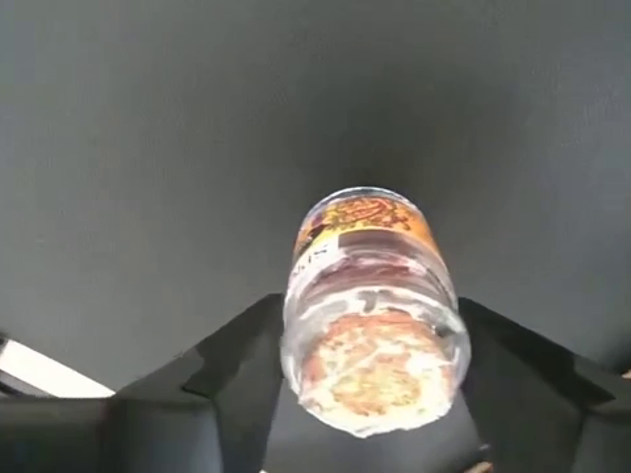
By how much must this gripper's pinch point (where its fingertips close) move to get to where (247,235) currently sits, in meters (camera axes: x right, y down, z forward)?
(-0.035, -0.019, 0.020)

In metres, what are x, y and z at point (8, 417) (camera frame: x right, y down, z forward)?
(-0.025, 0.015, 0.035)

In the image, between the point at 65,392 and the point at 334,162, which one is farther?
the point at 65,392

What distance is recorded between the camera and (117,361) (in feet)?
0.51

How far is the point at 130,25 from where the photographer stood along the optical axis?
0.10 meters

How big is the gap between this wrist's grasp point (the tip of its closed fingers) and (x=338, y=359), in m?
0.03

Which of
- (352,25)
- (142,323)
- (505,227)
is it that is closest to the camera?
(352,25)

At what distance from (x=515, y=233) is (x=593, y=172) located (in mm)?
26

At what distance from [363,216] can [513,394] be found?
0.05 metres

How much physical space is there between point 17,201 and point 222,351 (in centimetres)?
9.5

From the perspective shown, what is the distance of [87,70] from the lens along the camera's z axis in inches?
4.32

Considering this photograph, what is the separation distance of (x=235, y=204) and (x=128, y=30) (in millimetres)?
51

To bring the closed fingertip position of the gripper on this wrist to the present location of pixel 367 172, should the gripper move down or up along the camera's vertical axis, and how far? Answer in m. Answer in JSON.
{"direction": "up", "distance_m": 0.036}

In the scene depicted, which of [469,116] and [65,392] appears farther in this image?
[65,392]

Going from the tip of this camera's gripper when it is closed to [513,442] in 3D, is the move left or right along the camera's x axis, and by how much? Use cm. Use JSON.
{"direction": "right", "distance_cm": 2.1}

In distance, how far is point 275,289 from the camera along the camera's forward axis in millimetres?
137

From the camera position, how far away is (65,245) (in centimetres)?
13.4

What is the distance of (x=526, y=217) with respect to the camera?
0.12 meters

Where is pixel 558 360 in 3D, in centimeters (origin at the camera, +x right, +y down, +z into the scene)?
(4.1, 2.1, 7.0)

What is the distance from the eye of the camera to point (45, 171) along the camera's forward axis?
0.403 ft

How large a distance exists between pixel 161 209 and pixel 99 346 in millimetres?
61

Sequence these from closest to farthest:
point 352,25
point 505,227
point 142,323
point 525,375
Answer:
point 525,375 < point 352,25 < point 505,227 < point 142,323

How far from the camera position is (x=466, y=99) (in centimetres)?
10.7

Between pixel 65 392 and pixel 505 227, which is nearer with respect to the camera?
pixel 505 227

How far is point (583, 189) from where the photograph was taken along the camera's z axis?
0.382 ft

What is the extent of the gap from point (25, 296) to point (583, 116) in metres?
0.18

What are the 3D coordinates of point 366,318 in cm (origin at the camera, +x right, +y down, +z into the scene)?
(1.0, 1.6, 8.2)
